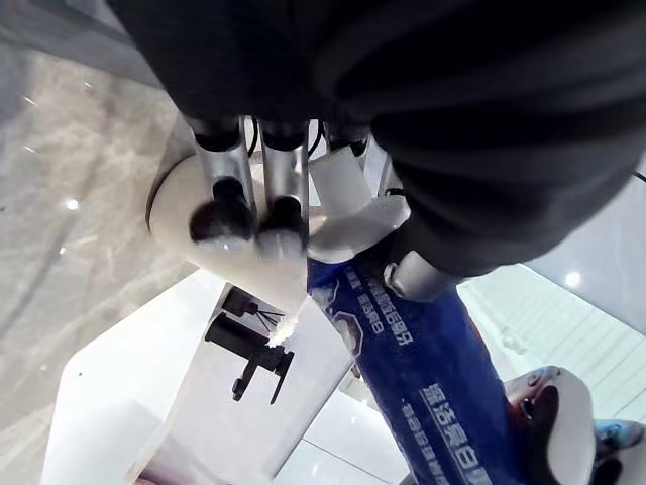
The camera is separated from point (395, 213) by 4.3 inches.
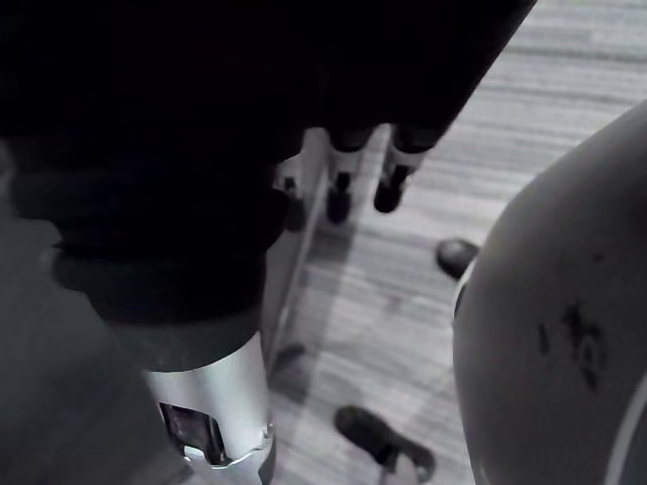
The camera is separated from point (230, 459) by 3.1 inches.
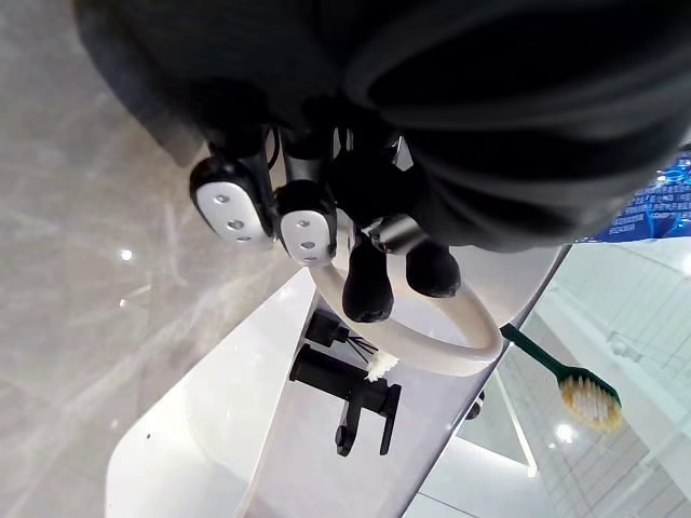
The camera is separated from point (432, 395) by 22.9 inches.
